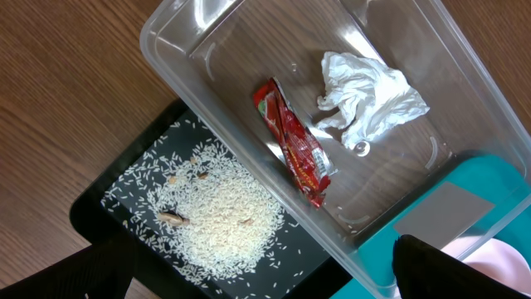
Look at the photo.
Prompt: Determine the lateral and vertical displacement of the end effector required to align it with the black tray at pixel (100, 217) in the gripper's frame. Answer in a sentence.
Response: It's 19.0 centimeters left and 13.0 centimeters down.

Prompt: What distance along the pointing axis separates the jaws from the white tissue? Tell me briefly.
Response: 17.4 centimeters more.

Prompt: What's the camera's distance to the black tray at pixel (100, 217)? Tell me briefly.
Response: Around 30.5 centimeters.

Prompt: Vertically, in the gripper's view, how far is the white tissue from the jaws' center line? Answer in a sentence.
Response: Go 1.3 centimeters up.

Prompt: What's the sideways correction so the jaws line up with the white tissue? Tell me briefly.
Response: About 9.4 centimeters right.

